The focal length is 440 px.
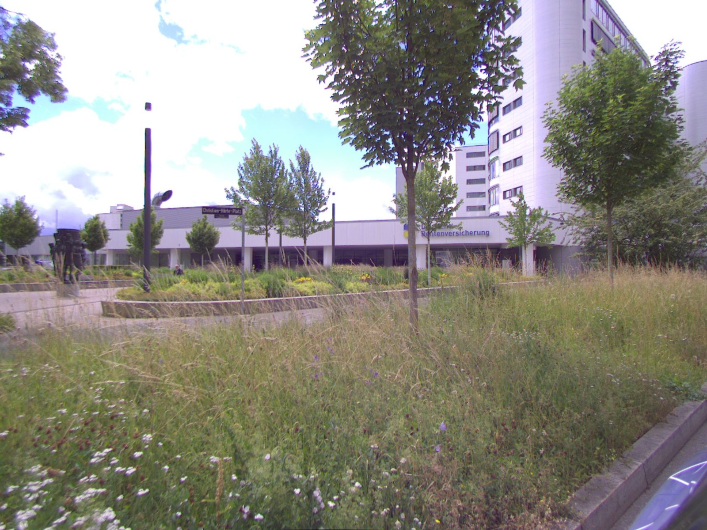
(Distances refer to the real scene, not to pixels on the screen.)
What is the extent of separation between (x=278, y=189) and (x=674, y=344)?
1582 centimetres

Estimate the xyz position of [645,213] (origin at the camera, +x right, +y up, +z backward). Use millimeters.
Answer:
(11833, 1995, -18449)

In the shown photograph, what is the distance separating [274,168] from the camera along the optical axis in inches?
804

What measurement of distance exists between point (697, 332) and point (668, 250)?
14.2 m

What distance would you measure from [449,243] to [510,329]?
38.5m

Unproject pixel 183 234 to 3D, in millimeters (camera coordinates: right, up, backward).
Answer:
(-19981, 3405, -50402)

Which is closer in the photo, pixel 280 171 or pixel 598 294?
pixel 598 294

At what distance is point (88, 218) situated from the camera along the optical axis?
36.3 metres

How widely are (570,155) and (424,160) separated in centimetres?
776

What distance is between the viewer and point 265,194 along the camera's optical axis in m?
21.0

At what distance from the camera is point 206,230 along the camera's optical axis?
4091 cm

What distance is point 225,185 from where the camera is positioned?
64.7ft

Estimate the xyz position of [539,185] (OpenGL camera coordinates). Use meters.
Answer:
(19.58, 8.08, -47.28)

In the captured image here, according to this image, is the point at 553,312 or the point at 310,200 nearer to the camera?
the point at 553,312

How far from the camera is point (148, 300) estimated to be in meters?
12.3

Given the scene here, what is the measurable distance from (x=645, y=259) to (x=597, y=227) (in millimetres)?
2235

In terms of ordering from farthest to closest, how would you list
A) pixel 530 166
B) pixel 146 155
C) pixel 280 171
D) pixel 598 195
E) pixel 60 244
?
1. pixel 530 166
2. pixel 60 244
3. pixel 280 171
4. pixel 146 155
5. pixel 598 195

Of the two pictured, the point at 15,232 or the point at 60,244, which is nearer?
the point at 60,244

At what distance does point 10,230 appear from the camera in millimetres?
28869

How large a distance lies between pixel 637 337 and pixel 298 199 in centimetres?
1625

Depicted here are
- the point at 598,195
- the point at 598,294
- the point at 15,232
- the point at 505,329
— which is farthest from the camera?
the point at 15,232

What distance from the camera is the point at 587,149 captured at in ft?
39.0

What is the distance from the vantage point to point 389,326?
6.75 m
